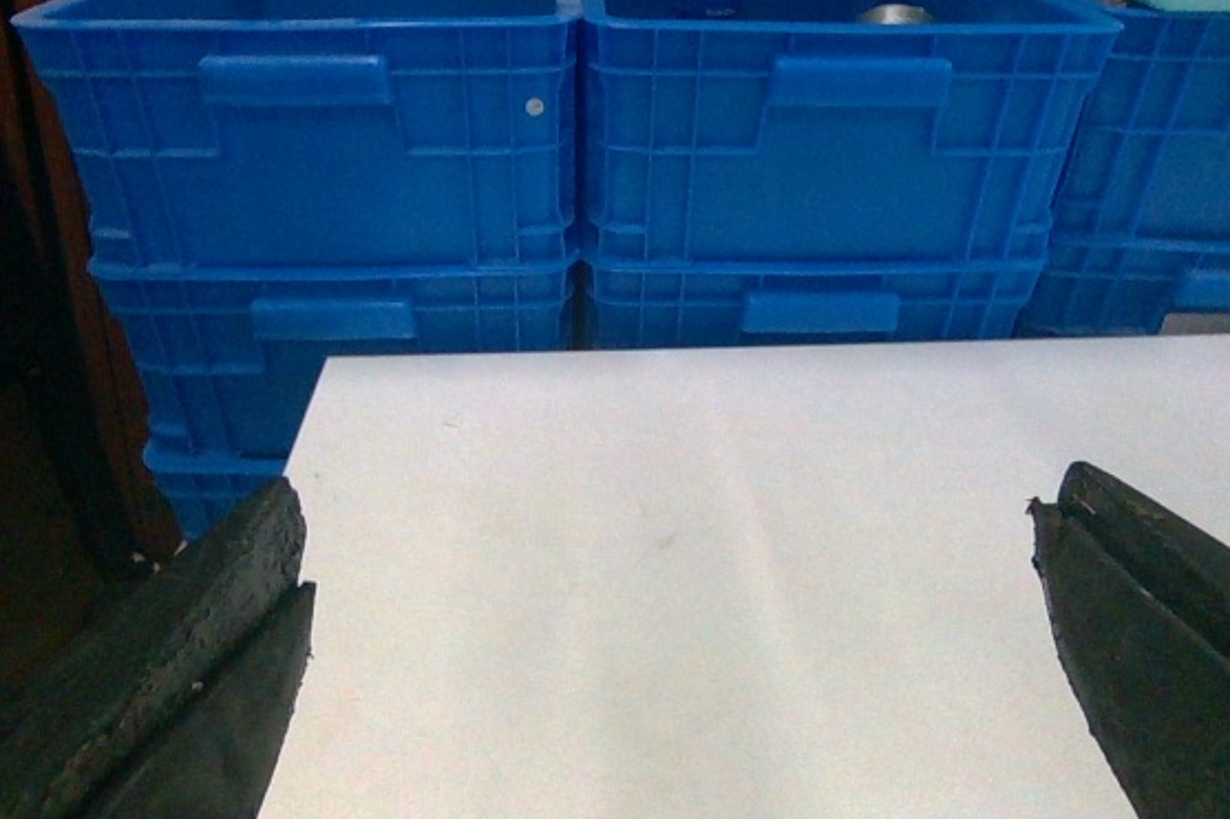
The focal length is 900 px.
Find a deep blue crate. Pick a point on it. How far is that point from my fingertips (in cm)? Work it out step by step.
Where the fingertips would meet: pixel (679, 512), depth ≈ 10.0 cm
Deep blue crate: pixel (283, 96), depth ≈ 49.2 cm
Ahead = object depth - fingertip depth = 49.2 - 10.0 = 39.2 cm
Right of the fingertips ≈ -18.4 cm
Down from the fingertips ≈ -14.1 cm
Total distance = sqrt(ahead^2 + right^2 + down^2) = sqrt(39.2^2 + (-18.4)^2 + (-14.1)^2) = 45.5 cm
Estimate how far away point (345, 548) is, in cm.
43.8
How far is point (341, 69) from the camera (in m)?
0.485
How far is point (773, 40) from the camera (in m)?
0.507
